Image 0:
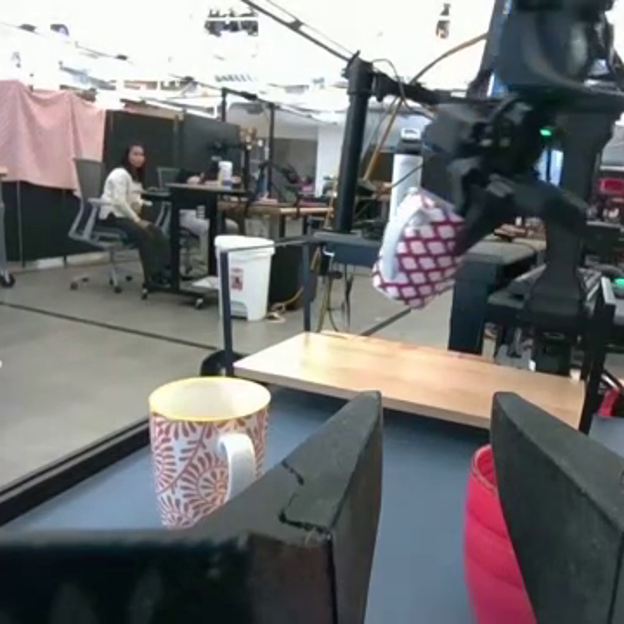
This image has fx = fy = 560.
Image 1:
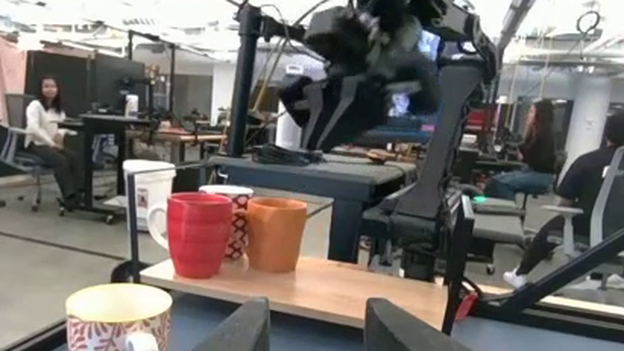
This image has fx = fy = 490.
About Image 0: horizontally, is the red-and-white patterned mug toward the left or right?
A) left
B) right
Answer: B)
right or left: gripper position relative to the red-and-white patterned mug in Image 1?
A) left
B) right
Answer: B)
